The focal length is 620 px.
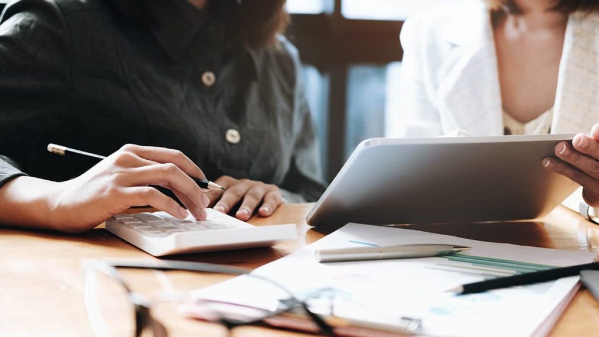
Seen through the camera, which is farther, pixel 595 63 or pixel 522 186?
pixel 595 63

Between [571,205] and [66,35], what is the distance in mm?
885

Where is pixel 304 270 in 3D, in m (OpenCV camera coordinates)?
(0.00, 0.09, 0.57)

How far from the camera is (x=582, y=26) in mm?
1583

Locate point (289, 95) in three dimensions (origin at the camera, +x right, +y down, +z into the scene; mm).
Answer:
(-23, -174, 1488)

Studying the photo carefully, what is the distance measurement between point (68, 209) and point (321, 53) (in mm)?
1728

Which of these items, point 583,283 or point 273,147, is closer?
point 583,283

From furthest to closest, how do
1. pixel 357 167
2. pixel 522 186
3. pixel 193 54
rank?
1. pixel 193 54
2. pixel 522 186
3. pixel 357 167

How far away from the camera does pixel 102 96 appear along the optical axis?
1134 mm

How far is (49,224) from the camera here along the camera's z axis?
724 mm

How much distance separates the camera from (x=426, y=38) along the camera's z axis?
170 cm

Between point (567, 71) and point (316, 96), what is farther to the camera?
point (316, 96)

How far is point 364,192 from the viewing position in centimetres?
74

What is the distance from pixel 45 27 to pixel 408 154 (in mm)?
706

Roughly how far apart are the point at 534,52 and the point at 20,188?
1352mm

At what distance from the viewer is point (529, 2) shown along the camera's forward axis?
5.51ft

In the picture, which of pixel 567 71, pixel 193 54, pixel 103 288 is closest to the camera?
pixel 103 288

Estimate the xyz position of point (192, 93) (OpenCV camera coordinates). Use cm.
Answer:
(-21, -15, 124)

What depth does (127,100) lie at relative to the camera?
115 centimetres

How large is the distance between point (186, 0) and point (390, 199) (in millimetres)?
706

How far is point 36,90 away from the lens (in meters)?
1.04

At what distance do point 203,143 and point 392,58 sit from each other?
138cm

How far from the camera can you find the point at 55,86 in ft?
3.53
